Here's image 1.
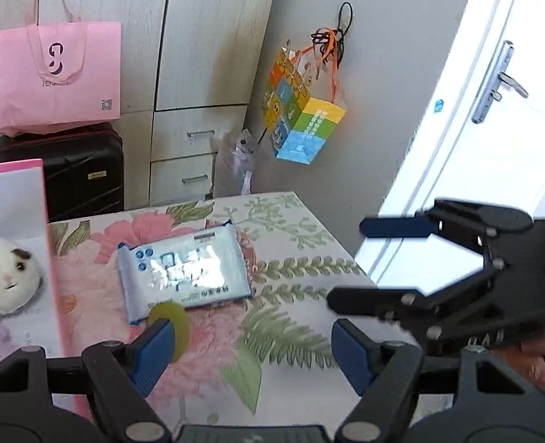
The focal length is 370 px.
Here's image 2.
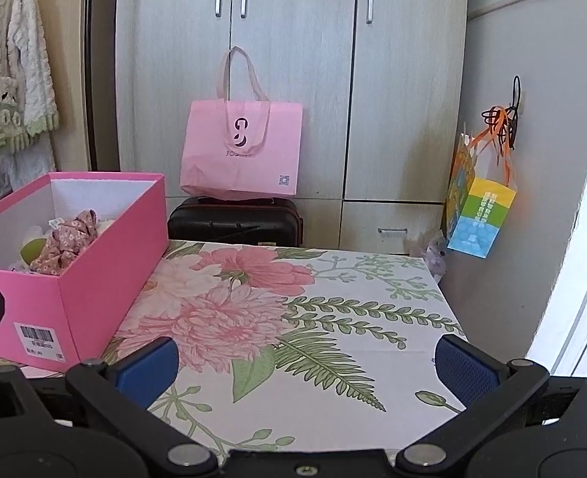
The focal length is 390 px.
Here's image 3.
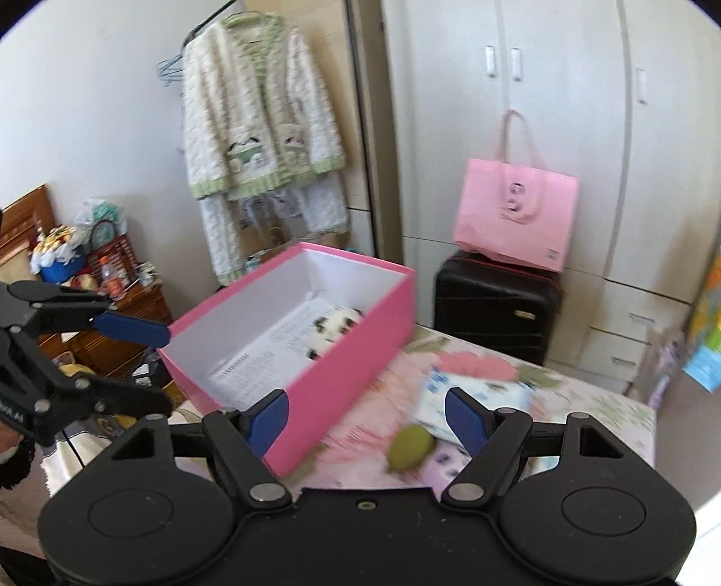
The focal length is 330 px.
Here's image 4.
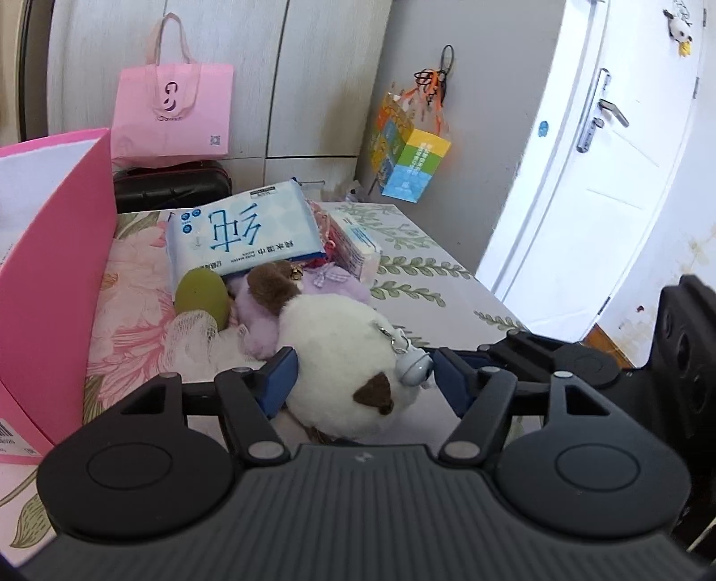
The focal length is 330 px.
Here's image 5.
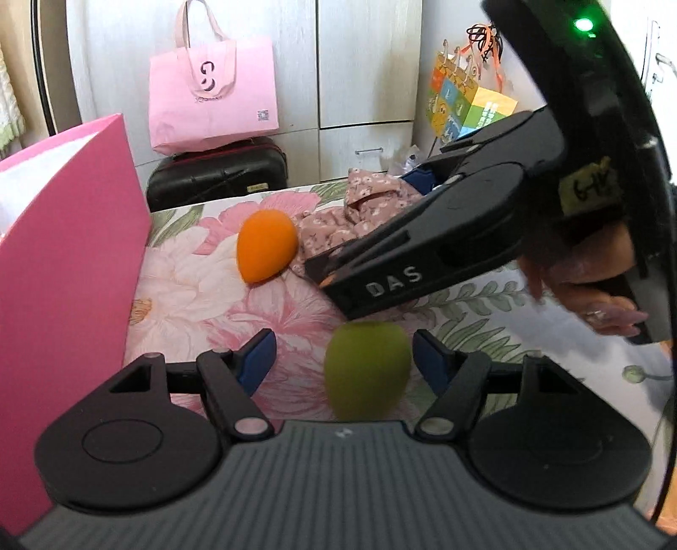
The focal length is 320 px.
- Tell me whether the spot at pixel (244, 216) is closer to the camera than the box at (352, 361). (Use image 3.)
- no
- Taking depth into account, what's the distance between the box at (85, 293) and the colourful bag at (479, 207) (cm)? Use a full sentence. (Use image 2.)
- The colourful bag at (479, 207) lies at a distance from the box at (85, 293) of about 76.8 cm.
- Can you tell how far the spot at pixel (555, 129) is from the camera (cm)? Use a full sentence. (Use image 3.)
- From the lens, the spot at pixel (555, 129) is about 68.6 cm away.
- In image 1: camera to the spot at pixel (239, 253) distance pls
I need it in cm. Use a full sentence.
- The depth at the spot at pixel (239, 253) is 37.5 cm.
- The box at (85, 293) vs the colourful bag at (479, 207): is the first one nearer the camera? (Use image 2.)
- yes
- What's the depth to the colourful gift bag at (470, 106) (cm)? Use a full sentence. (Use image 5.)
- From where the picture was taken, the colourful gift bag at (470, 106) is about 56.4 cm away.
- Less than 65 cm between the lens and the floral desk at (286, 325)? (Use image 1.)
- yes
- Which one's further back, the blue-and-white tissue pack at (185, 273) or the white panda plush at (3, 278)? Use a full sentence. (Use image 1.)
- Of the pair the blue-and-white tissue pack at (185, 273) and the white panda plush at (3, 278), the one farther out is the blue-and-white tissue pack.
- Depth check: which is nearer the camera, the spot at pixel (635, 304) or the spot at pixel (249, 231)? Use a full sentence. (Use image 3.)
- Comparing the spot at pixel (635, 304) and the spot at pixel (249, 231), the smaller distance from the camera belongs to the spot at pixel (635, 304).
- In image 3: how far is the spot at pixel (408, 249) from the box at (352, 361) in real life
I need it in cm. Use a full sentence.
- The box at (352, 361) and the spot at pixel (408, 249) sit about 88.0 cm from each other.
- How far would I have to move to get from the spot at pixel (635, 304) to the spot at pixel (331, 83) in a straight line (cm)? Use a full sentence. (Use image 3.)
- The direct distance between the spot at pixel (635, 304) and the spot at pixel (331, 83) works out to 130.6 cm.
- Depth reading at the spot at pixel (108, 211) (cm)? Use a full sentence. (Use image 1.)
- The spot at pixel (108, 211) sits 89.3 cm from the camera.
